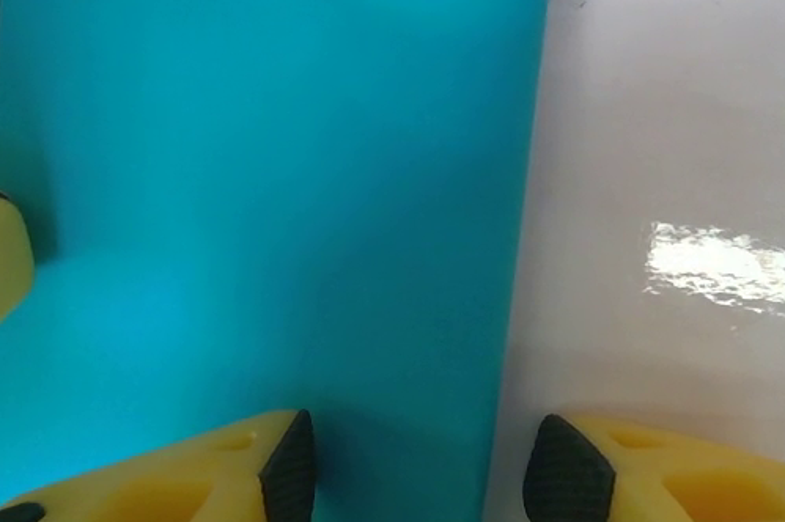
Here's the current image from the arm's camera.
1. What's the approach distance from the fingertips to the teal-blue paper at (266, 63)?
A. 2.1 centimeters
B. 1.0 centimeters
A
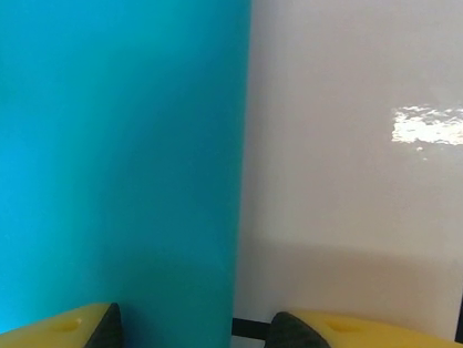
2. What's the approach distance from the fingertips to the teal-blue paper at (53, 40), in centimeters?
1.5 centimeters
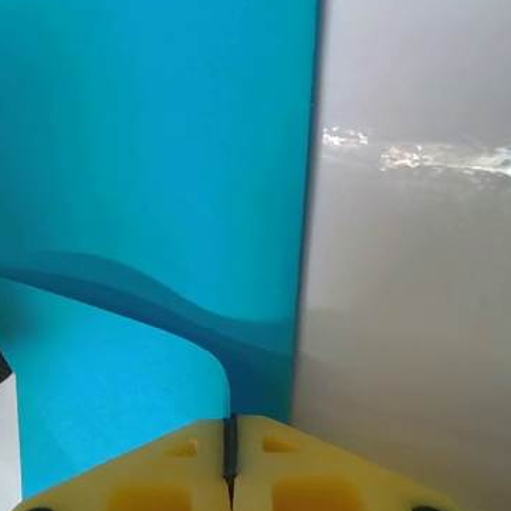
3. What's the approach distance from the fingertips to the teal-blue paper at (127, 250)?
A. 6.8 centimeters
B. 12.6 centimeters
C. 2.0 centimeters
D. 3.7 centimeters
D
